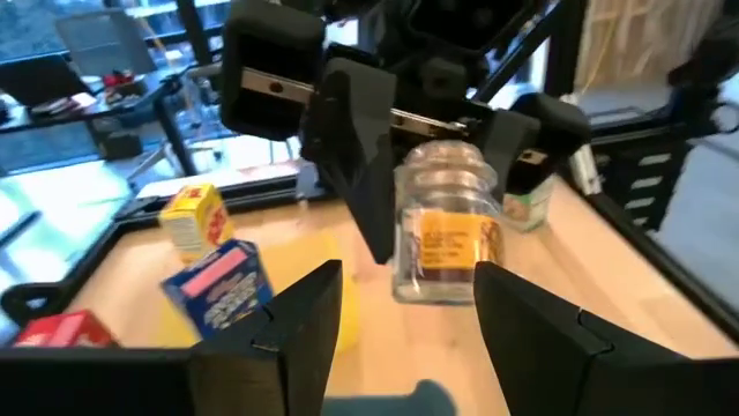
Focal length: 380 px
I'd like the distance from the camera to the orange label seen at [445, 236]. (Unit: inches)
4.9 inches
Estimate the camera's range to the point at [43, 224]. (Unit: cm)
256.6 centimetres
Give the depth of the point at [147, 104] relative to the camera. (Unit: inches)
68.0 inches
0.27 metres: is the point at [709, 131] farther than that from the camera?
yes
